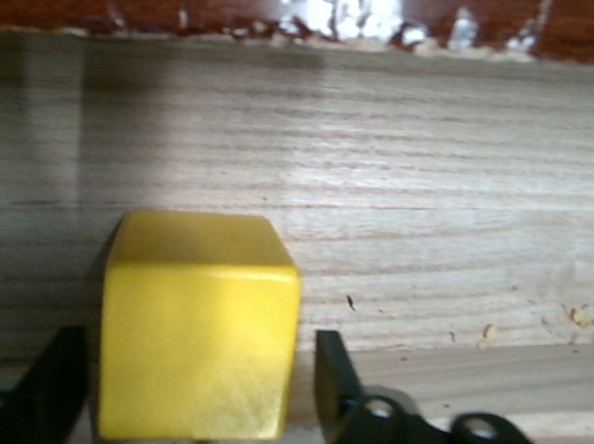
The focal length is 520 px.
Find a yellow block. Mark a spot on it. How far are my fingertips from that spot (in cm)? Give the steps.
Where the fingertips would meet: at (204, 353), depth ≈ 16.4 cm
Yellow block: at (200, 286), depth ≈ 12.6 cm
Forward = object depth - fingertip depth = 12.6 - 16.4 = -3.8 cm
Right of the fingertips ≈ 0.2 cm
Down from the fingertips ≈ -3.0 cm
Total distance = √(forward² + right² + down²) = √((-3.8)² + 0.2² + (-3.0)²) = 4.8 cm
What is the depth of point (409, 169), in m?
0.18
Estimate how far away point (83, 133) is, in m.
0.16
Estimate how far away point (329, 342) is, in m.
0.14
